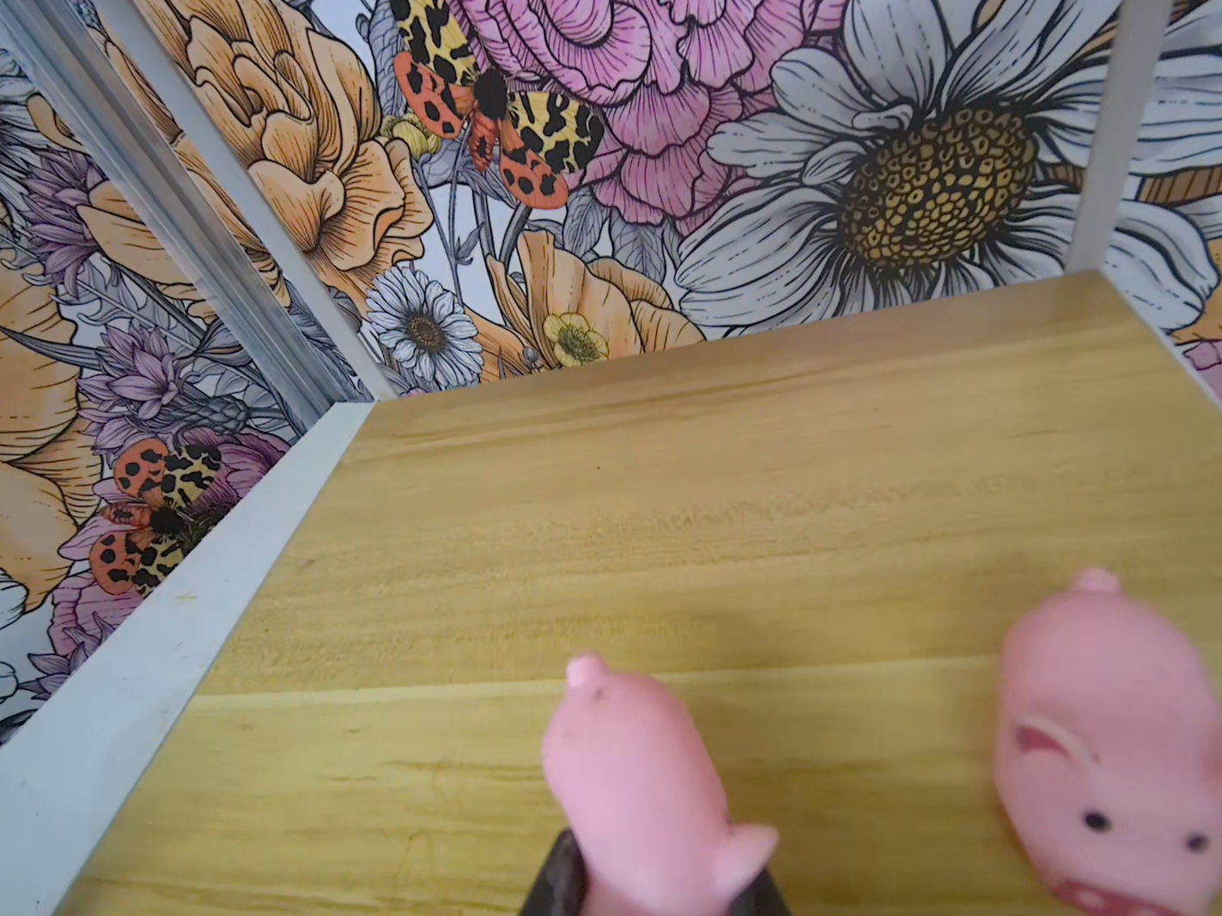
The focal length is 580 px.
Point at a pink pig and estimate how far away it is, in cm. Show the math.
Pixel: (1127, 790)
Endpoints: (1023, 846), (1207, 682)
Span in the image = √((1207 − 1023)² + (846 − 682)²) = 246 px
Actual span ≈ 3.6 cm
Depth = focal length × actual span ÷ span in the image = 580 × 3.6 ÷ 246 = 8.5 cm
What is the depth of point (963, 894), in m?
0.098
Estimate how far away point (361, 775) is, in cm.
14.3
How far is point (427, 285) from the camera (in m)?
0.530
